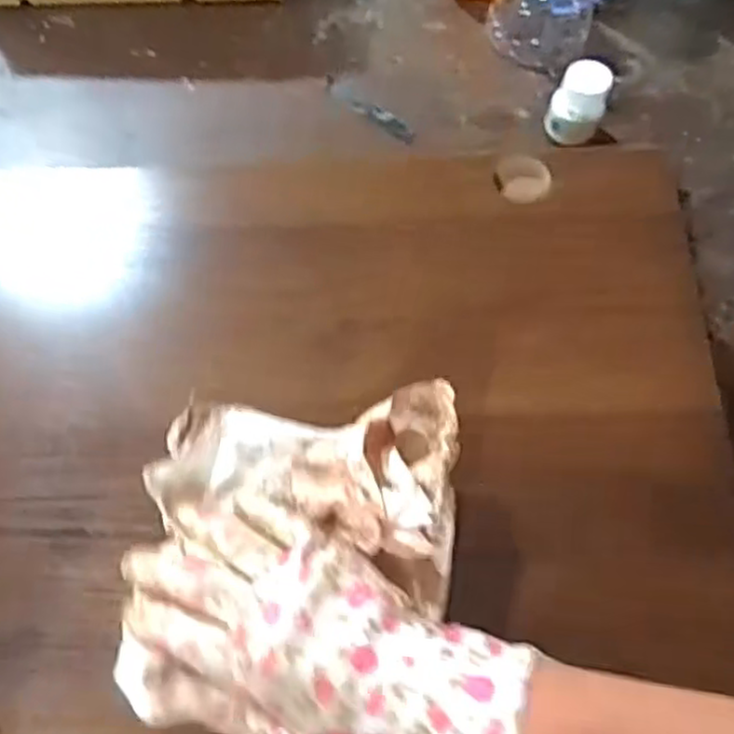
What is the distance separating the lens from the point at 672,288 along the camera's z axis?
0.44 meters

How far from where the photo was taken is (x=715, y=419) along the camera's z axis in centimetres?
39.1

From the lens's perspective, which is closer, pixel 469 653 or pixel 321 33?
pixel 469 653

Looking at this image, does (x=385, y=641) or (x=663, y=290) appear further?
(x=663, y=290)

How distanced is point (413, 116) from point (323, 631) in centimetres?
46.7

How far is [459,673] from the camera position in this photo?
295mm

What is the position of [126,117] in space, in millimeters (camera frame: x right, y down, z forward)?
(-214, -217, 627)

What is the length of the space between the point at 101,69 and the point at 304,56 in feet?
0.60

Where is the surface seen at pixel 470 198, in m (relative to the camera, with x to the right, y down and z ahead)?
(0.062, -0.102, 0.463)

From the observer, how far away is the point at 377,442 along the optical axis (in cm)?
36.6

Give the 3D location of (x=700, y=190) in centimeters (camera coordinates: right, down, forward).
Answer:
(26.2, -13.7, 61.4)

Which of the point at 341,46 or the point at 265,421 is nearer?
the point at 265,421

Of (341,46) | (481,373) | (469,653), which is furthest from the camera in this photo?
(341,46)

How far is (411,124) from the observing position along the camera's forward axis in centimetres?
62.9

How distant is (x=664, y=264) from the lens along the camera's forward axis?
44.8cm

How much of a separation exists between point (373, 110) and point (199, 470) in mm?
387

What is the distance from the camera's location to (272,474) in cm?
38.0

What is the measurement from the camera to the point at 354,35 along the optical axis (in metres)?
0.66

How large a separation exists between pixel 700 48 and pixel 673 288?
32.4 centimetres

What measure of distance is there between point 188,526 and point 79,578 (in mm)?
69

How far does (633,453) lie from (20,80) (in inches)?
23.66

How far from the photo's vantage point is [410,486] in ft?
1.10

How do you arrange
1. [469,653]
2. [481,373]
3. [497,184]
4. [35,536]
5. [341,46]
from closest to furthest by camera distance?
[469,653]
[35,536]
[481,373]
[497,184]
[341,46]
